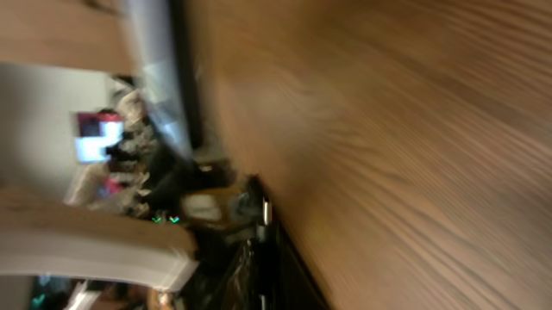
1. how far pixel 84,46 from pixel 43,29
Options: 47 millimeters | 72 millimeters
72 millimeters
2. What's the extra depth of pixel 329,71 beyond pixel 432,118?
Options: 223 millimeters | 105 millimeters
105 millimeters
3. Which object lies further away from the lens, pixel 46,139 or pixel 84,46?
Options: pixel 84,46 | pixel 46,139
pixel 46,139
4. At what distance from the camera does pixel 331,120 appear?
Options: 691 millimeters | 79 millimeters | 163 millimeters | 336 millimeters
336 millimeters
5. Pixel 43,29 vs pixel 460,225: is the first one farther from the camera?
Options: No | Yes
Yes
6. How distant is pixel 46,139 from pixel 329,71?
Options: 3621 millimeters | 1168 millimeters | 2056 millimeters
3621 millimeters
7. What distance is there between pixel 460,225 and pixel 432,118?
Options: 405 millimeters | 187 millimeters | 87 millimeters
87 millimeters
